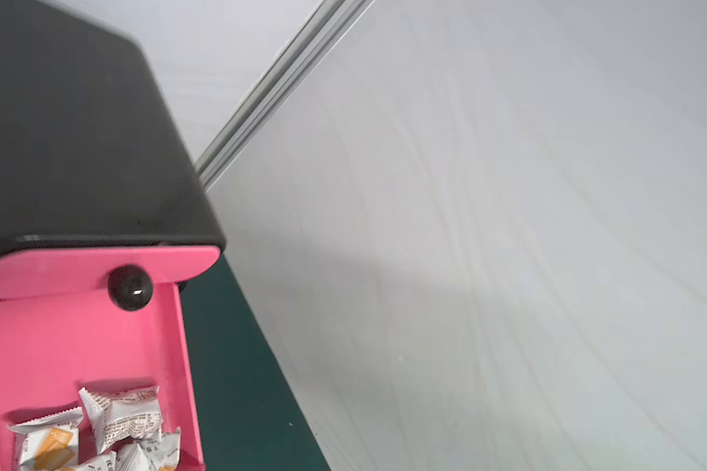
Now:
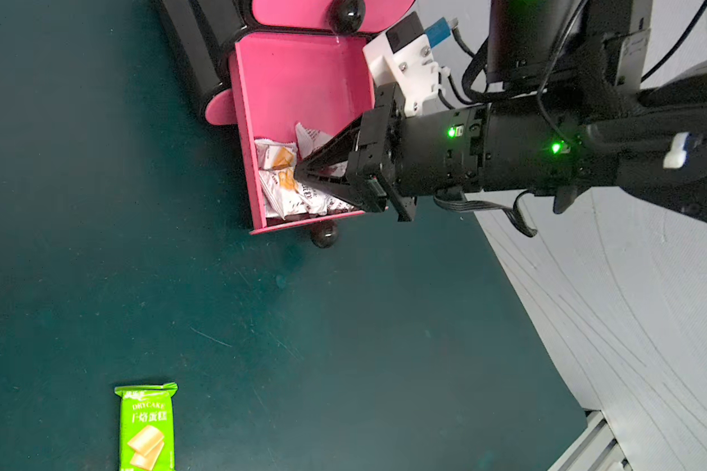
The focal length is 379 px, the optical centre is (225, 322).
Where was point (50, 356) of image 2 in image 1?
out of view
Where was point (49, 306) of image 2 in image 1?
out of view
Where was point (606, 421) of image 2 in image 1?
out of view
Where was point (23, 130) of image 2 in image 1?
out of view
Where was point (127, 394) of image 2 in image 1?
out of view
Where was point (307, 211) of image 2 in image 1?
out of view
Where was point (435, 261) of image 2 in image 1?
out of view
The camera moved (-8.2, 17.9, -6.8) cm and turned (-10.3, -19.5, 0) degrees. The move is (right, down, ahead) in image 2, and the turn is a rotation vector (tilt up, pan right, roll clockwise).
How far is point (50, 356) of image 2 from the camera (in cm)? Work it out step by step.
In image 1: out of view, so can't triangulate
Estimated depth ~ 31.1 cm
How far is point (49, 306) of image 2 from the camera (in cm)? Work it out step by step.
In image 1: out of view, so can't triangulate
Estimated depth ~ 32.0 cm
